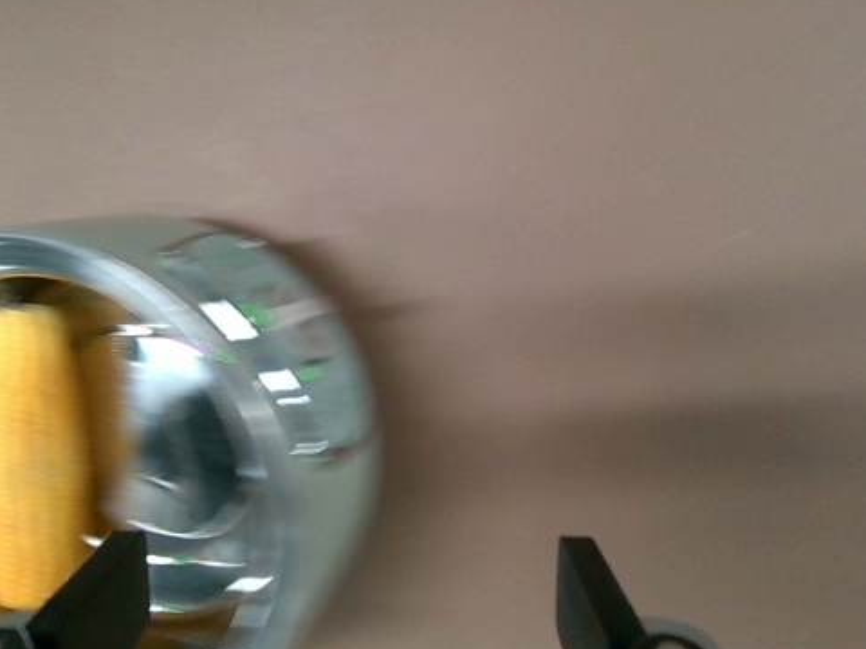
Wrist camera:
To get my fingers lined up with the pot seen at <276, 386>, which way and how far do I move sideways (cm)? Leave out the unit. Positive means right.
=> -4.2
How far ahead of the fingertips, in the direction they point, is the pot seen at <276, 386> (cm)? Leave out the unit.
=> 13.2
